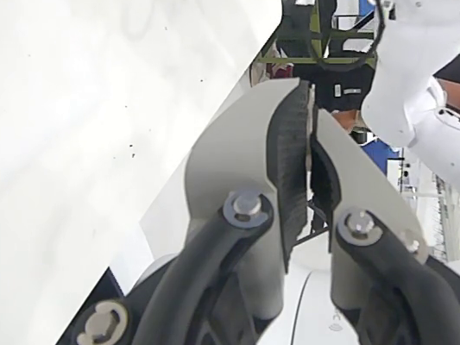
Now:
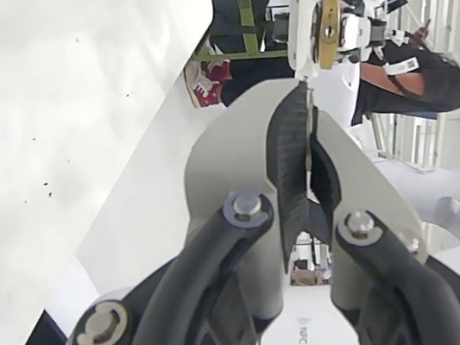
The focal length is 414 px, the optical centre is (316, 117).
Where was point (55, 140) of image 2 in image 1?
[139, 108]
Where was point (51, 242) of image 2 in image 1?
[127, 194]
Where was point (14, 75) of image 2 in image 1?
[113, 48]
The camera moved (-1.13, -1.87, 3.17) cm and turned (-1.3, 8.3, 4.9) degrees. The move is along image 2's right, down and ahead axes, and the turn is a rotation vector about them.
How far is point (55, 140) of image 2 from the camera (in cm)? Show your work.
In image 1: (139, 108)
Lens distortion: too large to triangulate
Estimated depth ≈ 31.8 cm
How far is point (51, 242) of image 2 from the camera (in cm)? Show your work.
In image 1: (127, 194)
Lens distortion: too large to triangulate
Estimated depth ≈ 30.5 cm
